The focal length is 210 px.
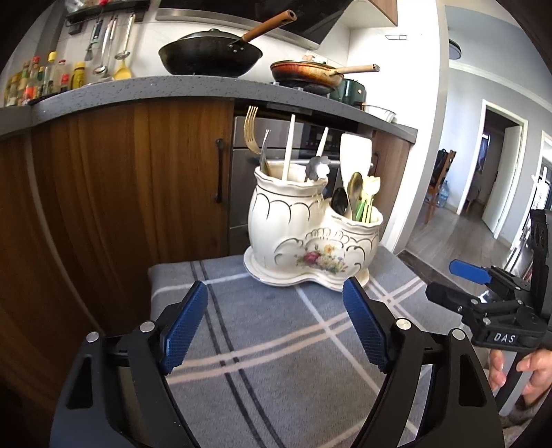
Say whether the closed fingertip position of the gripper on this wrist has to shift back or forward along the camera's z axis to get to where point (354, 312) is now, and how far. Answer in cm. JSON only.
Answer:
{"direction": "back", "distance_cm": 3.7}

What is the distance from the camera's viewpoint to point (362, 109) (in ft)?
3.37

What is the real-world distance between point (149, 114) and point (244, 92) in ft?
0.64

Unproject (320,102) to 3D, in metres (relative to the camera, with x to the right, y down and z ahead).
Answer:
(0.117, -0.331, 0.483)

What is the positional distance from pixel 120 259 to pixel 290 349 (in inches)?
17.26

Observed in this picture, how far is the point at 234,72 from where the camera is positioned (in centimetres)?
54.6

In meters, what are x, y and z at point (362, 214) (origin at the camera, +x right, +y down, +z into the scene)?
(0.117, -0.018, 0.271)

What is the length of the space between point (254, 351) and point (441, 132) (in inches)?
57.26

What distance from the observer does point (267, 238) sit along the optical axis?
0.780ft

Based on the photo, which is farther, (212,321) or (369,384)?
(212,321)

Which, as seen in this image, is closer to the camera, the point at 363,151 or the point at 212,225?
the point at 363,151

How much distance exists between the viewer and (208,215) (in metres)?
0.50

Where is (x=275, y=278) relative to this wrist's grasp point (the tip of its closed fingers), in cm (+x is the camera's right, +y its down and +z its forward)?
(-0.1, 3.1, 14.1)

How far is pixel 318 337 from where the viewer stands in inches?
8.69

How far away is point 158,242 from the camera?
0.45m

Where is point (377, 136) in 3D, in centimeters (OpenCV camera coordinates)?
(41.8, -37.4, 74.5)

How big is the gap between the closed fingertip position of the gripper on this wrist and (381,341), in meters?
0.08

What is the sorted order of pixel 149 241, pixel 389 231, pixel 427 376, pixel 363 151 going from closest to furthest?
pixel 427 376 → pixel 363 151 → pixel 149 241 → pixel 389 231

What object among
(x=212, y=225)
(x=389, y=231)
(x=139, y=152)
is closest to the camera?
(x=139, y=152)

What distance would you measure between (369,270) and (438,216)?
2.73 m

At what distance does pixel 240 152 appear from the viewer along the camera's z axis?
469mm

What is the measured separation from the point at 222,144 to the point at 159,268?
28.4 cm

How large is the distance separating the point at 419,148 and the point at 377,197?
408 millimetres

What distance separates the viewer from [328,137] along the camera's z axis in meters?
0.60

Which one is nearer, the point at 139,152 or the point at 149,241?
the point at 139,152

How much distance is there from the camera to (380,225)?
0.23 metres

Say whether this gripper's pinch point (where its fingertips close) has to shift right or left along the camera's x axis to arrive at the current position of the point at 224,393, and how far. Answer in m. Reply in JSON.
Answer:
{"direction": "left", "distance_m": 0.049}
